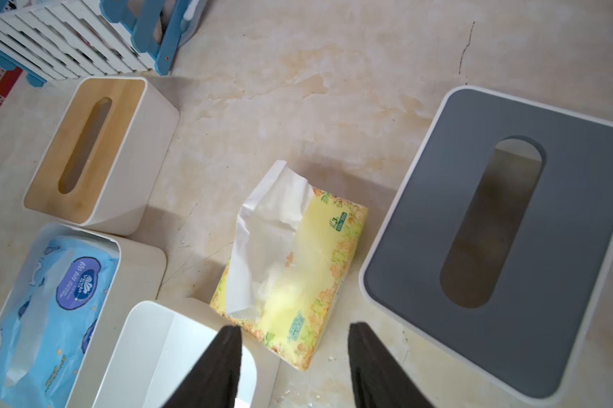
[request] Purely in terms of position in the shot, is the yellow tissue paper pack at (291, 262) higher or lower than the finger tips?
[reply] The yellow tissue paper pack at (291, 262) is higher in the shot.
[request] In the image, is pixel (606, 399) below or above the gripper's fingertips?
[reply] In the image, pixel (606, 399) is below the gripper's fingertips.
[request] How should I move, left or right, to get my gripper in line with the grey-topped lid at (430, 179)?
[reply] My answer: right.
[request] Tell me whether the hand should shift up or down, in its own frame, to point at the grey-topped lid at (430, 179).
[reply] Move the gripper up.
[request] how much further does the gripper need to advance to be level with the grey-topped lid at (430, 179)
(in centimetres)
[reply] Roughly 10.5 centimetres ahead of the tips.
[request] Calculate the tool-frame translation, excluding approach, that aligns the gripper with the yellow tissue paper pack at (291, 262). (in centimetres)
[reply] Go 0.1 centimetres left and 3.4 centimetres down.
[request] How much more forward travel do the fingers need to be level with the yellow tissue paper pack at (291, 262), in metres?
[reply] Roughly 0.088 metres.
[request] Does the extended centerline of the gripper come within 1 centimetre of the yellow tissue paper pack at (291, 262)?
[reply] No.
